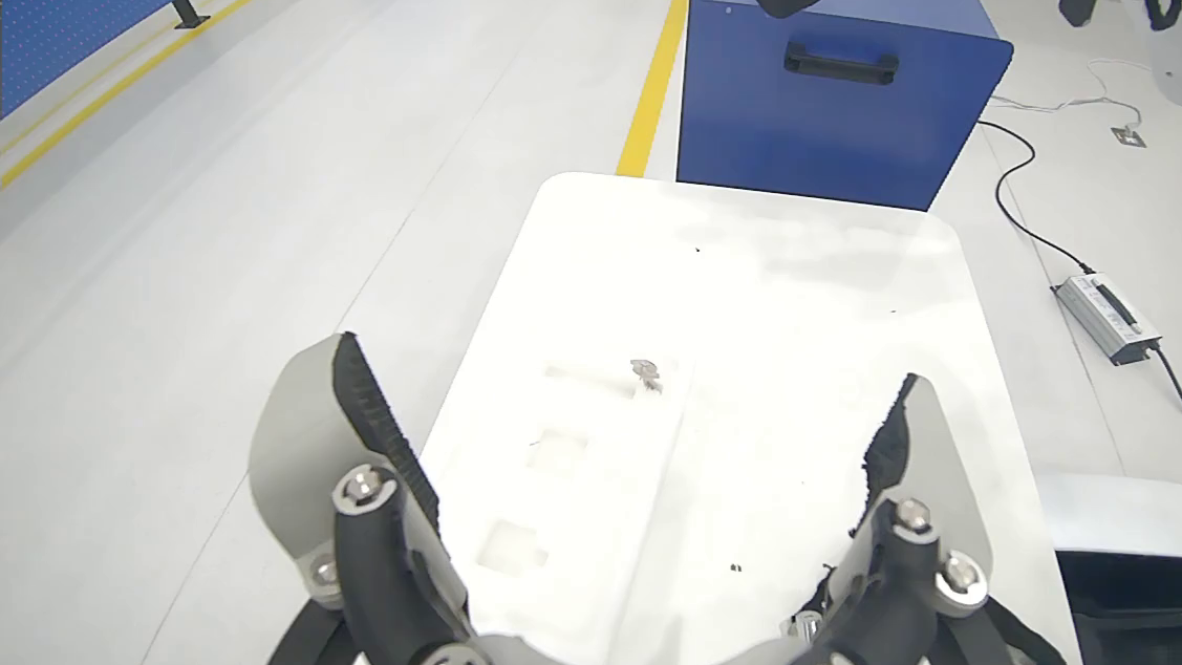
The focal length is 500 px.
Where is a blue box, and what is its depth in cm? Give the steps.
Location: (851, 99)
Edge pixels: (687, 30), (982, 107)
Size in the image = √((982 − 687)² + (107 − 30)²) = 305 px
Actual size ≈ 40.6 cm
Depth = focal length × actual size / size in the image = 500 × 40.6 / 305 = 66.6 cm
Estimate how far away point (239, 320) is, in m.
1.350
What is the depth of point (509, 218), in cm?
159.5
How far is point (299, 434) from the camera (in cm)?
8.2
